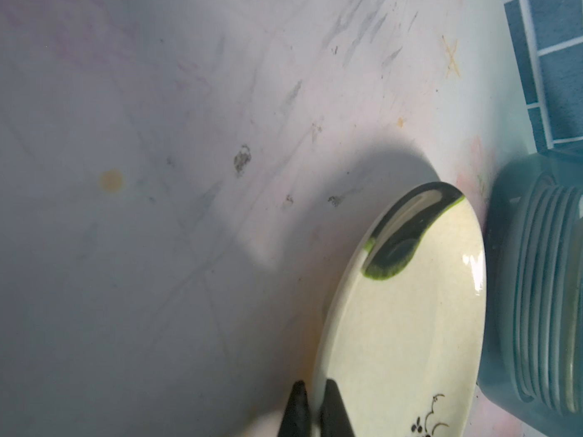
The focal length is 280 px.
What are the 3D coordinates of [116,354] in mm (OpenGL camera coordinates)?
(-41, -30, -69)

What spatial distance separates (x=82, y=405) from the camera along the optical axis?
0.213 ft

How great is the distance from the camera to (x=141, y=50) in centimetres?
7.1

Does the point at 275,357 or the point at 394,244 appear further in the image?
the point at 394,244

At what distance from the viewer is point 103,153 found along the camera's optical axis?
0.219 feet

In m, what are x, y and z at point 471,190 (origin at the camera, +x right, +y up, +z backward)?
(0.135, 0.019, -0.199)

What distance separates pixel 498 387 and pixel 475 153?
0.16 m

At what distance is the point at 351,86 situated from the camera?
0.12m

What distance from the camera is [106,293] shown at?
2.66 inches

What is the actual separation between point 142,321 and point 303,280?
51 millimetres

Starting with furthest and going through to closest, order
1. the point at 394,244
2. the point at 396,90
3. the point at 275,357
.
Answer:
the point at 396,90 > the point at 394,244 > the point at 275,357

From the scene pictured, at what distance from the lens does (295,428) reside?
6.8 cm

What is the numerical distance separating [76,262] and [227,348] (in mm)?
44

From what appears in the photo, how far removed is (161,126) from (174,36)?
0.02 metres

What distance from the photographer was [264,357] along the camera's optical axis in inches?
3.63

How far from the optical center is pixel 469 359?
15.5cm

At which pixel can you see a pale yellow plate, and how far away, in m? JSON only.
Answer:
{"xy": [404, 325], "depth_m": 0.128}

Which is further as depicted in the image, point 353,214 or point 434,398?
point 434,398
